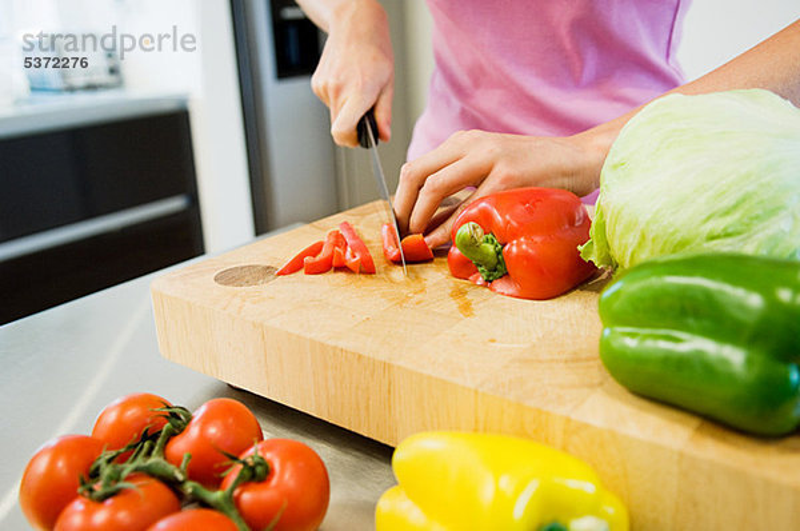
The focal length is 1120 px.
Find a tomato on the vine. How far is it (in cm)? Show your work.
Pixel: (214, 439)
Edges: (176, 466), (248, 410)
Size in pixels = √((248 - 176)² + (466 - 410)²) = 91 px
Physical size ≈ 5.2 cm
Depth = focal length × physical size / size in pixels = 1120 × 5.2 / 91 = 64.0 cm
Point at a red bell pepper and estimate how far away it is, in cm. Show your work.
Pixel: (524, 242)
Edges: (452, 238), (584, 242)
Size in pixels = √((584 - 452)² + (242 - 238)²) = 132 px
Physical size ≈ 9.5 cm
Depth = focal length × physical size / size in pixels = 1120 × 9.5 / 132 = 80.6 cm
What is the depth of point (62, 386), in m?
0.825
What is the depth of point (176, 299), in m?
0.803
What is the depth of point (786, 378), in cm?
58.8
